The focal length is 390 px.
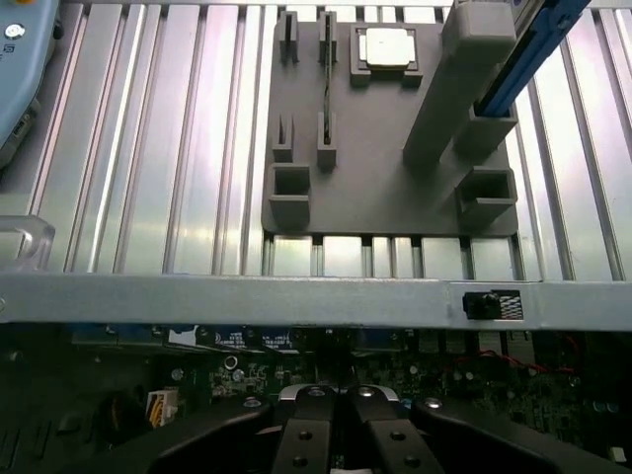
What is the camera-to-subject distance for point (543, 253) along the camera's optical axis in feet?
1.025

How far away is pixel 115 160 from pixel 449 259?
29.7cm

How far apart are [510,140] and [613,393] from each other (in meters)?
0.212

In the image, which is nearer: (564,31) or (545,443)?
(545,443)

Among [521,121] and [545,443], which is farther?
[521,121]

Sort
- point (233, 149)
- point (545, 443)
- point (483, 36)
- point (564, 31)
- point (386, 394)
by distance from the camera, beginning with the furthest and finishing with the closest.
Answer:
point (233, 149), point (564, 31), point (483, 36), point (386, 394), point (545, 443)

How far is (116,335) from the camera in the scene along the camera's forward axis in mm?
165

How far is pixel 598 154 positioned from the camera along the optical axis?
34.0 centimetres

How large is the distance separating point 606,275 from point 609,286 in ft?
0.717

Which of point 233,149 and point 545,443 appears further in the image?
point 233,149

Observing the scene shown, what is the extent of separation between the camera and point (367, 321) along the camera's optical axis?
127 mm

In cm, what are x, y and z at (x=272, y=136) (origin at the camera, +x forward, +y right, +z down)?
(33.9, -3.8, -9.1)

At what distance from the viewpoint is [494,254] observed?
12.28 inches

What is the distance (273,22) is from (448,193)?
0.244 meters

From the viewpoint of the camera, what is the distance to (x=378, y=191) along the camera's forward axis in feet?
1.057

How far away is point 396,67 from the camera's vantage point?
1.124ft

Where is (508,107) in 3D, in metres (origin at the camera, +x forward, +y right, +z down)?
(0.291, 0.145, -0.101)

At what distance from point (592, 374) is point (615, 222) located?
13.5 centimetres

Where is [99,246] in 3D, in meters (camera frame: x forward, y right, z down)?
(0.315, -0.176, 0.004)

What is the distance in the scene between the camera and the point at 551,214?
32.4cm

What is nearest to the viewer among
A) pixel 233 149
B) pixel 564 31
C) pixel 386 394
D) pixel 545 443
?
pixel 545 443

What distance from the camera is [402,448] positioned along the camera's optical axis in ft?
0.266

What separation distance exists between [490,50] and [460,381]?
0.665ft
